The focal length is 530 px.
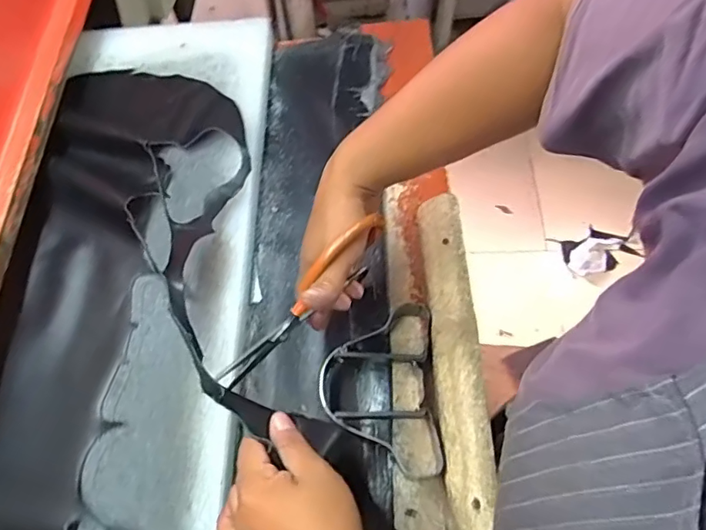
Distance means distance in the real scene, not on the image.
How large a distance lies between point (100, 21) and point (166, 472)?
620 millimetres

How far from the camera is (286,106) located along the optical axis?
2.268 ft

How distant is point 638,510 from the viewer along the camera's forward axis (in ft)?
0.722

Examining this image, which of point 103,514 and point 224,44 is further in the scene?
point 224,44

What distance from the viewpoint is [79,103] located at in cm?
64.2

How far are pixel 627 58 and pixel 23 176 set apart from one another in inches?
21.44

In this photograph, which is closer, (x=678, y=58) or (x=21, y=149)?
(x=678, y=58)

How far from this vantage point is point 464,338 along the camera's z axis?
1.574 feet

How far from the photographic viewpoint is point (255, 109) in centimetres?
65.9

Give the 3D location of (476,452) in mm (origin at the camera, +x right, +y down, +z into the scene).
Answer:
(98, 151, 439)

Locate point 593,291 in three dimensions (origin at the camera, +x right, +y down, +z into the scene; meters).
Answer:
(0.678, 0.075, 1.579)

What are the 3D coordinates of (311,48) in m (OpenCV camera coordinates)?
(-0.057, -0.293, 0.718)

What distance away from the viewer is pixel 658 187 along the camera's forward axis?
0.851 feet

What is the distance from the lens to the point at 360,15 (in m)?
2.262

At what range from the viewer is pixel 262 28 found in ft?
2.362

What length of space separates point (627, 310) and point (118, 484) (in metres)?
0.419

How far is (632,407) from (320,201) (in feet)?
0.865

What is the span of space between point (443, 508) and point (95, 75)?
2.164 feet

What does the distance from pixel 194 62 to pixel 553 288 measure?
1250 millimetres

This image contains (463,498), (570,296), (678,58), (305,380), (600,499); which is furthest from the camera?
(570,296)

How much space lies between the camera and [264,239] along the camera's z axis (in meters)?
0.604

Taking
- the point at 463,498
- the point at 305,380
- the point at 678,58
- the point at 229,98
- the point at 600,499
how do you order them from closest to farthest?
the point at 600,499, the point at 678,58, the point at 463,498, the point at 305,380, the point at 229,98
